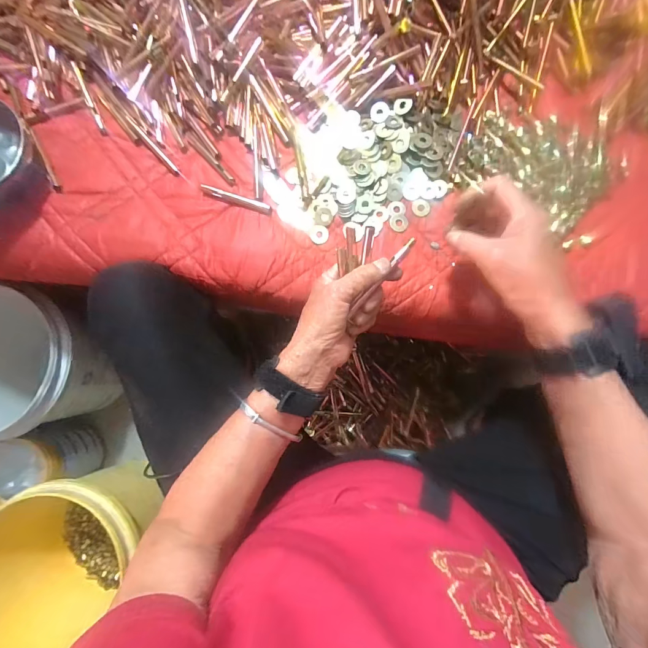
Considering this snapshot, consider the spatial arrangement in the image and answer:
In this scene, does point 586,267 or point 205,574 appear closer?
point 205,574

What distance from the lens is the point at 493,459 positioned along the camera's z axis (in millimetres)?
709

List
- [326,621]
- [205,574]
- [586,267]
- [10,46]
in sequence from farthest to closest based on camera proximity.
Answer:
1. [10,46]
2. [586,267]
3. [205,574]
4. [326,621]

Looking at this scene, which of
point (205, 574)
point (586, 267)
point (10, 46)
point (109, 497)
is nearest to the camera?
point (205, 574)

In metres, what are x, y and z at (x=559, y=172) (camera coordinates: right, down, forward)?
(0.282, -0.181, 0.413)

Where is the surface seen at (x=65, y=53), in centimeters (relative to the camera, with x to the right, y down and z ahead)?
(-32.7, -34.2, 43.6)

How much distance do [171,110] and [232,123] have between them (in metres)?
0.081

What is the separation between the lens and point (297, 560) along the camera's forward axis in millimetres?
250

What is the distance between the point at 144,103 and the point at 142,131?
0.115 feet

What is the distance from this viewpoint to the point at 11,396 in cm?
87.1

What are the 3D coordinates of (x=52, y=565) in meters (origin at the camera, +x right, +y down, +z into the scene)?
(-0.579, 0.515, 0.735)

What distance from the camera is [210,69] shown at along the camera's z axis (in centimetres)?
43.4

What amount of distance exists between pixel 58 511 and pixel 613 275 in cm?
106.5

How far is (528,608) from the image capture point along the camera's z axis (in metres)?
0.230

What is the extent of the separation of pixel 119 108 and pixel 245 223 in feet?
0.733

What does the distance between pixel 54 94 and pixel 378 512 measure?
622 mm

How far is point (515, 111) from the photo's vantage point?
17.41 inches

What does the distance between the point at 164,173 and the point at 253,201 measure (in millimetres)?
126

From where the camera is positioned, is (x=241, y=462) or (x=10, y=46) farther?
(x=10, y=46)

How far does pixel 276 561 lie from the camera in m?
0.252

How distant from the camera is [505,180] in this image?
0.301m

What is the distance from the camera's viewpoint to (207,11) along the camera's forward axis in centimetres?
43.0

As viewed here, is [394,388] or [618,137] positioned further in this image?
[394,388]
